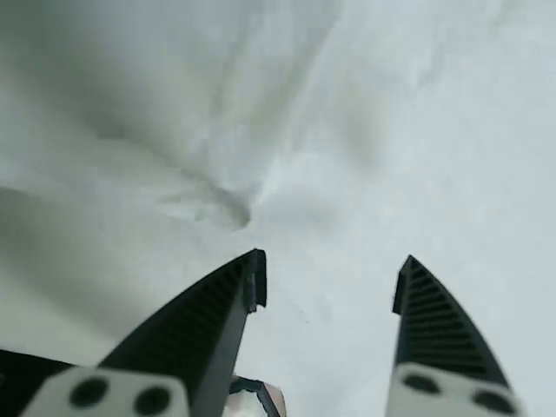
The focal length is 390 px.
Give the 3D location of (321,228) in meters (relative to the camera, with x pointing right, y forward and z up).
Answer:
(0.013, 0.152, -0.008)

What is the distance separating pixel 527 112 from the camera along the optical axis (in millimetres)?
111

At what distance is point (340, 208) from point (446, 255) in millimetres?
46

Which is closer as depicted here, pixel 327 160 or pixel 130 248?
pixel 327 160

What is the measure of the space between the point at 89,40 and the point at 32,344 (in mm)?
224

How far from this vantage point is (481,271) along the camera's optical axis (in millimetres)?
155

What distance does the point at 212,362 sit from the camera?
0.09 m

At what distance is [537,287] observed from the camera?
15.6cm

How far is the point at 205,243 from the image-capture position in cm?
16.7

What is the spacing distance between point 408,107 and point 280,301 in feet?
0.36

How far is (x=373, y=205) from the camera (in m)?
0.14

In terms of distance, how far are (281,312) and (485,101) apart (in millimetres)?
129

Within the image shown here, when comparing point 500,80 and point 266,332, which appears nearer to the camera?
point 500,80

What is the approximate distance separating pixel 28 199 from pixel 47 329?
4.46 inches

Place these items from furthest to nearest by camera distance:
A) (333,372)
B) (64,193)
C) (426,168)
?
(333,372)
(64,193)
(426,168)

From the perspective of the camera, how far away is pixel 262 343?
0.704 feet

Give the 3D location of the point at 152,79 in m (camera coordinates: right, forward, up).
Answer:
(-0.041, 0.121, 0.040)

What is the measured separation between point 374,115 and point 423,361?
0.07 metres

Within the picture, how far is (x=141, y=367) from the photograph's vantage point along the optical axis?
8.3 cm

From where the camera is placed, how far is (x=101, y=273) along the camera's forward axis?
0.19m

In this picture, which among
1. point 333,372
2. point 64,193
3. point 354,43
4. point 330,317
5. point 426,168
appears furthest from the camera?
point 333,372

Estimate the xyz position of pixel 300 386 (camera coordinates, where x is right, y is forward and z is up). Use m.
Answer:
(0.008, 0.241, -0.109)

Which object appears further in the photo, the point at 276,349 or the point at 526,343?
the point at 276,349
